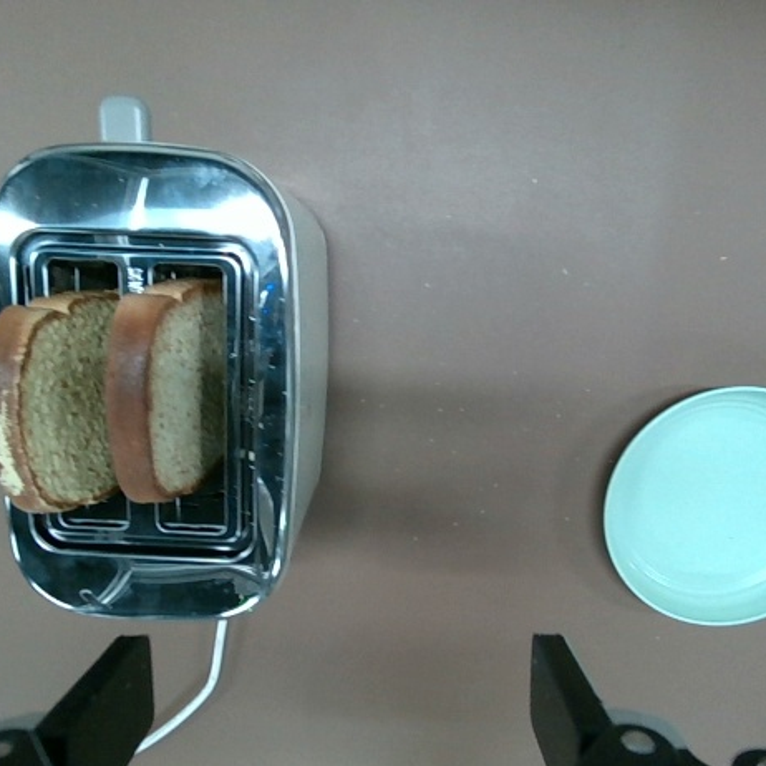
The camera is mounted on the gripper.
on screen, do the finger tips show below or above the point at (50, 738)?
Above.
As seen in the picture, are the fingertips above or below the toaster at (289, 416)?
Below.
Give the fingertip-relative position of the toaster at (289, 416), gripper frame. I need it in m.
Left by 0.040 m, up by 0.041 m, forward by 0.172 m.
